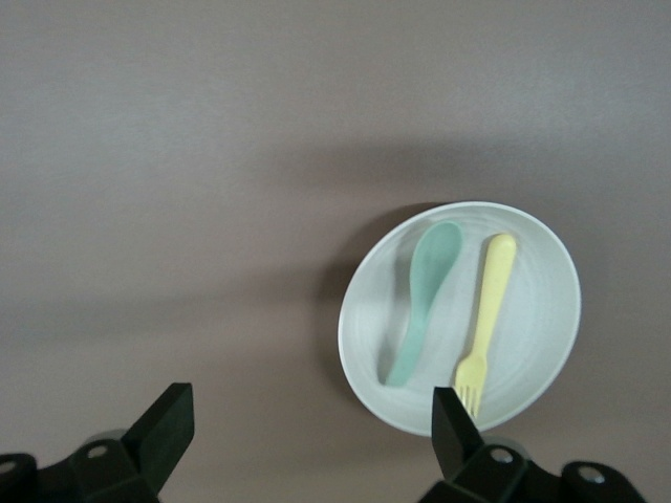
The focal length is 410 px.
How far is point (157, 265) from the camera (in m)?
0.301
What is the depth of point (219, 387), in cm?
33.1
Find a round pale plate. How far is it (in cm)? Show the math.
Position in the image: (539, 319)
Opposite edges: (339, 329), (580, 305)
Apparent size = sqrt((580 - 339)^2 + (329 - 305)^2) = 242 px
Actual size: about 19.7 cm
Distance from the camera = focal length * actual size / apparent size = 410 * 19.7 / 242 = 33.4 cm
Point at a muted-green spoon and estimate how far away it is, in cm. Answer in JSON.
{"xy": [438, 245], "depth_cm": 30.6}
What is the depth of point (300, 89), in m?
0.283
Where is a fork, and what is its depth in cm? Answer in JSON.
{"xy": [501, 248], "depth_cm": 32.0}
